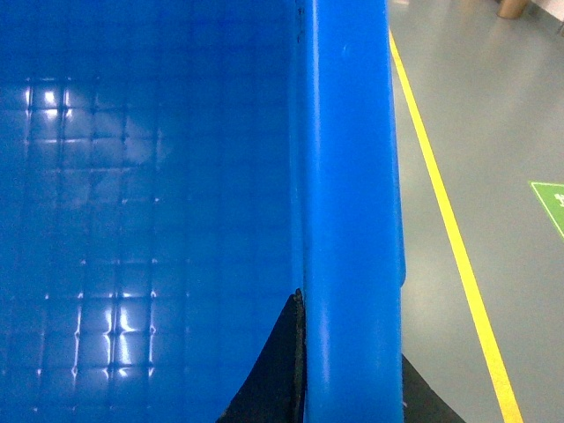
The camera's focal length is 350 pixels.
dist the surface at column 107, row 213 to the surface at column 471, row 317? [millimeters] Around 1395 mm
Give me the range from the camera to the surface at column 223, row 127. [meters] Around 0.23 m
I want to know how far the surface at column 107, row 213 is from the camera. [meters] Around 0.22 m
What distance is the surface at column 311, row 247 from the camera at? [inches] Around 3 in
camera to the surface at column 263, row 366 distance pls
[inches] Around 3 in
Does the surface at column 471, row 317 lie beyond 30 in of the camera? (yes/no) Yes
